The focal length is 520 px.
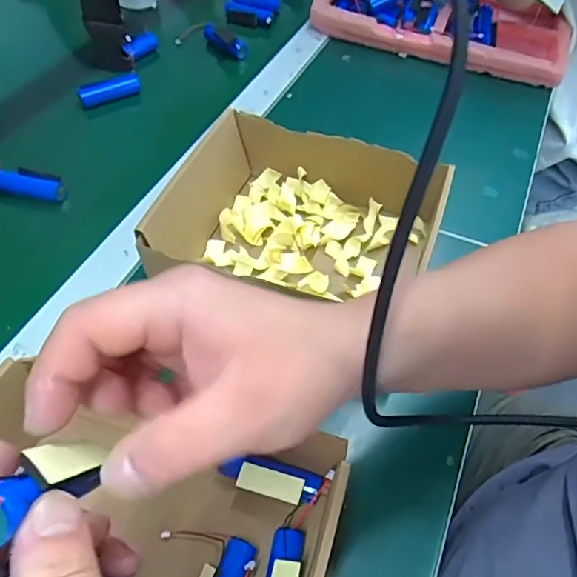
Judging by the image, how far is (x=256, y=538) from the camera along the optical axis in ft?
1.03

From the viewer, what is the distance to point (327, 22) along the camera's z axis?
0.68 meters

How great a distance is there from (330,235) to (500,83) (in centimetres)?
35.2

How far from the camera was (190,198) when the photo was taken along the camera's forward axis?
1.440 feet

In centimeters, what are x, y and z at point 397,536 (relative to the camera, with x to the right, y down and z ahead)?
(7.1, 16.1, 32.4)

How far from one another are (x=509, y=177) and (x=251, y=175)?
265 mm

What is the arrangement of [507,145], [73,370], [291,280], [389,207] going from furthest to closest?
1. [507,145]
2. [389,207]
3. [291,280]
4. [73,370]

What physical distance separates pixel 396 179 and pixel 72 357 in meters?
0.35

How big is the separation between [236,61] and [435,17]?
0.27 metres

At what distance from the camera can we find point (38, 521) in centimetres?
16.4

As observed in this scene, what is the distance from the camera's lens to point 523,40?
679mm

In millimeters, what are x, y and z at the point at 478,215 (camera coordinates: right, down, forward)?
(185, -70, 498)

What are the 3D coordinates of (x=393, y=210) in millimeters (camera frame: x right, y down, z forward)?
(99, -72, 487)

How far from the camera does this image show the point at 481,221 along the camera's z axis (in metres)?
0.49

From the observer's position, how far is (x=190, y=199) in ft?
1.44

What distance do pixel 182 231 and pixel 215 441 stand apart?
10.92 inches

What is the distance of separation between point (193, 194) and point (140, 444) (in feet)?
0.98

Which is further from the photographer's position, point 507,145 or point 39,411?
point 507,145

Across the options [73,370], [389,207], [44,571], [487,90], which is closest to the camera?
[44,571]

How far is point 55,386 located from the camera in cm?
18.4

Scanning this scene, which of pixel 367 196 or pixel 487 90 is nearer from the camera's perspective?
pixel 367 196

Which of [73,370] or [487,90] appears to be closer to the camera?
[73,370]

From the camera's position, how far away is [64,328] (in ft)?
0.59
